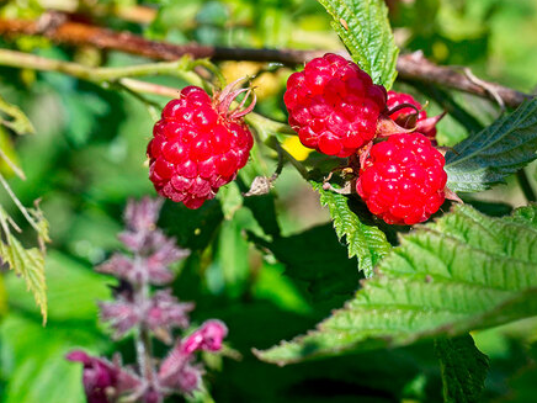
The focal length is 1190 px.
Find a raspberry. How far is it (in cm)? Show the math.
Pixel: (198, 144)
Edge pixels: (169, 197), (234, 83)
Size in the image = sqrt((234 - 169)^2 + (197 - 83)^2) = 131 px
Physical size: about 2.0 cm
Depth = focal length * physical size / size in the image = 1190 * 2.0 / 131 = 18.2 cm
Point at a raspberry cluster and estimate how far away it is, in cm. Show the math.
Pixel: (370, 137)
Edge pixels: (303, 69), (439, 207)
Size in the image = sqrt((439 - 303)^2 + (207 - 69)^2) = 194 px
Physical size: about 2.9 cm
Depth = focal length * physical size / size in the image = 1190 * 2.9 / 194 = 17.8 cm
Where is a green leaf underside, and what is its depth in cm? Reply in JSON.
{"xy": [503, 270], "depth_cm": 16.9}
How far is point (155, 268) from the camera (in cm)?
21.5
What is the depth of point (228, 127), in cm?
18.1
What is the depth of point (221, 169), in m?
0.18
